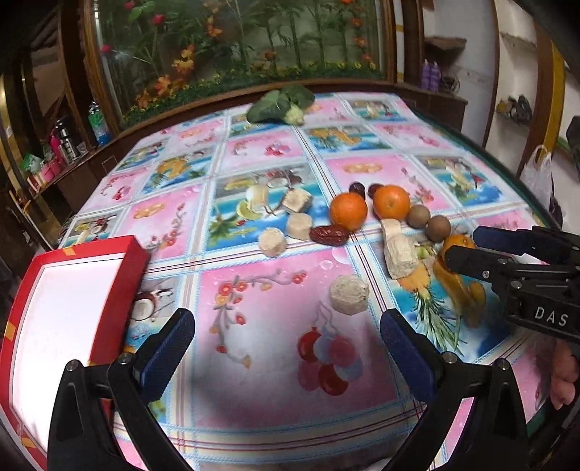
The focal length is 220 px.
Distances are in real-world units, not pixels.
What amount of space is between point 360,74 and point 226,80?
0.79m

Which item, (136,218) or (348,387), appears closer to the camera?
(348,387)

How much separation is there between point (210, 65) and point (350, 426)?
1443 millimetres

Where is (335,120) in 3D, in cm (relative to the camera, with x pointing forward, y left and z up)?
(40.3, -9.9, 25.7)

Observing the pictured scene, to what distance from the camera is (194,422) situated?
0.314 ft

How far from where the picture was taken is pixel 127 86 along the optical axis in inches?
32.39

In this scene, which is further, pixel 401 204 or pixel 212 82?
pixel 212 82

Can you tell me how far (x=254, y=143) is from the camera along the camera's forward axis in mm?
350

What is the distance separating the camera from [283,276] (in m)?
0.17

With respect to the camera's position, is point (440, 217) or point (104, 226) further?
point (104, 226)

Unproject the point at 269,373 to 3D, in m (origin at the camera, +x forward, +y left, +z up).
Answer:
(0.119, 0.011, -0.077)

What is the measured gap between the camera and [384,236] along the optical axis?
0.545 feet

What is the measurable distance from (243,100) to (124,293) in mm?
1198

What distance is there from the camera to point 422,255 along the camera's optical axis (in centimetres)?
16.4

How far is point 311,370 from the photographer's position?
11.8cm

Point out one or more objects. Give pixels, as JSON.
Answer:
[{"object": "red box", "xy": [65, 312]}]

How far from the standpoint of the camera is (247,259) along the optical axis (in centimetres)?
18.3

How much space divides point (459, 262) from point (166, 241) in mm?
259
